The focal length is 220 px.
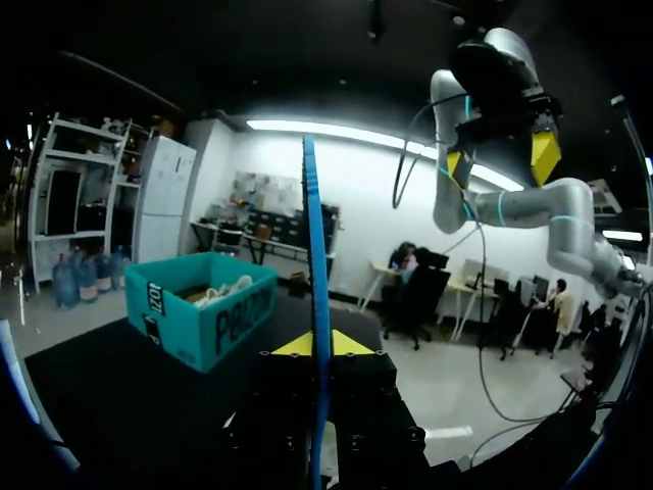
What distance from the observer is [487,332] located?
254.8 cm

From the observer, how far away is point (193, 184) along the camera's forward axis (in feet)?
9.423

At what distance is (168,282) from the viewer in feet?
1.707

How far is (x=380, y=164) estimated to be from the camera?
303.8 cm

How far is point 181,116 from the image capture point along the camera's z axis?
104.49 inches

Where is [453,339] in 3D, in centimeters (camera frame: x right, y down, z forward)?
(176.2, 123.7, 244.9)

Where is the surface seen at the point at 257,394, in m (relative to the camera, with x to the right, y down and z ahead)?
(-0.024, 0.050, 0.061)

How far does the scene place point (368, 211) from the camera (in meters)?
3.114

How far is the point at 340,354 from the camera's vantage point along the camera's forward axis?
81 millimetres

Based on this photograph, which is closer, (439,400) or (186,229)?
(439,400)

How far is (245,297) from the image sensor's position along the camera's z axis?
19.26 inches

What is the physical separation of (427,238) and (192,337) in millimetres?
3236

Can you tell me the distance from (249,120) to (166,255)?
96.83 inches

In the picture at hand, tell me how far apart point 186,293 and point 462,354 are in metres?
2.800

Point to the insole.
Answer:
(315, 286)

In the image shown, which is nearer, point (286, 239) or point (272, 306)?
point (272, 306)

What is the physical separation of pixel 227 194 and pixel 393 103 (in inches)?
123.84

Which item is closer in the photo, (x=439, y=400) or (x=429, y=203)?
(x=439, y=400)
